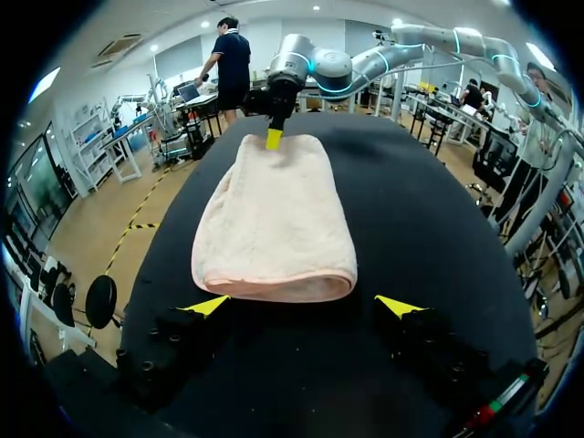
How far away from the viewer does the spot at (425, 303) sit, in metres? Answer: 0.190 m.
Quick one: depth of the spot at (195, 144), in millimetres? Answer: 1897 mm.
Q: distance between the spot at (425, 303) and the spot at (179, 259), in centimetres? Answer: 33.9 cm.
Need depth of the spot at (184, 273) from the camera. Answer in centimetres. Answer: 22.4 cm.
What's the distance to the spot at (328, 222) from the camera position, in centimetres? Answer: 23.4 cm.
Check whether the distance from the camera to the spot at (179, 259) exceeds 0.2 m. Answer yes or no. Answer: Yes.
